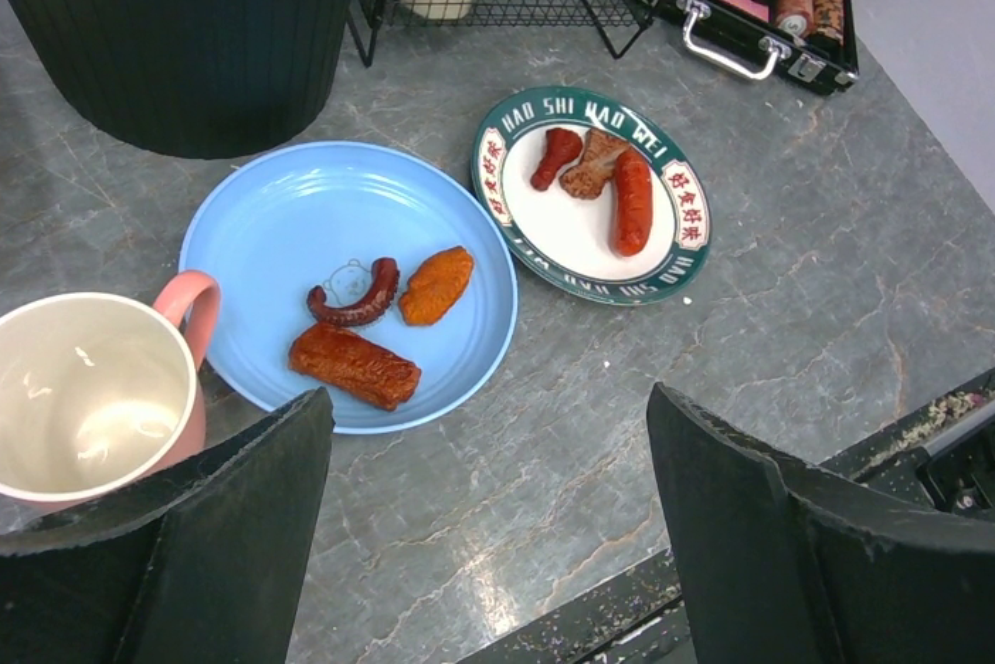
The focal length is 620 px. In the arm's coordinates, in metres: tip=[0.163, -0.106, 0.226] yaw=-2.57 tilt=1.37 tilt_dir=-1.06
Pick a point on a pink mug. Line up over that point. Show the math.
Pink mug: pixel (72, 395)
Spot straight below the gripper: (376, 536)
Error right in the picture ≈ -0.149 m
Error up in the picture ≈ 0.048 m
Picture right, in the arm's axes = (cos(yaw), sin(yaw)) = (cos(-2.57), sin(-2.57)) = (-0.841, -0.541)
Picture up, in the arm's axes = (-sin(yaw), cos(yaw)) = (0.541, -0.841)
Move = error right · picture right + error up · picture up = -0.149 · (-0.841, -0.541) + 0.048 · (0.541, -0.841) = (0.151, 0.040) m
New position = tip + move = (0.163, -0.106) + (0.151, 0.040) = (0.314, -0.066) m
Length of the move = √(0.151² + 0.040²) = 0.156 m
Lined up before moving (within 0.02 m)? 0.156 ≥ 0.02, so no
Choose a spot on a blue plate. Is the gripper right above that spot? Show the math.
Blue plate: pixel (299, 217)
Spot straight below the gripper: (376, 536)
Error right in the picture ≈ -0.067 m
Error up in the picture ≈ 0.192 m
Picture right, in the arm's axes = (cos(yaw), sin(yaw)) = (cos(-2.57), sin(-2.57)) = (-0.841, -0.541)
Picture up, in the arm's axes = (-sin(yaw), cos(yaw)) = (0.541, -0.841)
Move = error right · picture right + error up · picture up = -0.067 · (-0.841, -0.541) + 0.192 · (0.541, -0.841) = (0.160, -0.125) m
New position = tip + move = (0.163, -0.106) + (0.160, -0.125) = (0.323, -0.231) m
Length of the move = √(0.160² + (-0.125)²) = 0.203 m
Lined up (within 0.02 m)? 0.203 ≥ 0.02, so no
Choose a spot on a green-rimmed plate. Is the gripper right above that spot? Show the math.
Green-rimmed plate: pixel (682, 260)
Spot straight below the gripper: (376, 536)
Error right in the picture ≈ 0.214 m
Error up in the picture ≈ 0.209 m
Picture right, in the arm's axes = (cos(yaw), sin(yaw)) = (cos(-2.57), sin(-2.57)) = (-0.841, -0.541)
Picture up, in the arm's axes = (-sin(yaw), cos(yaw)) = (0.541, -0.841)
Move = error right · picture right + error up · picture up = 0.214 · (-0.841, -0.541) + 0.209 · (0.541, -0.841) = (-0.067, -0.292) m
New position = tip + move = (0.163, -0.106) + (-0.067, -0.292) = (0.096, -0.398) m
Length of the move = √((-0.067)² + (-0.292)²) = 0.300 m
Lined up (within 0.02 m)? 0.300 ≥ 0.02, so no
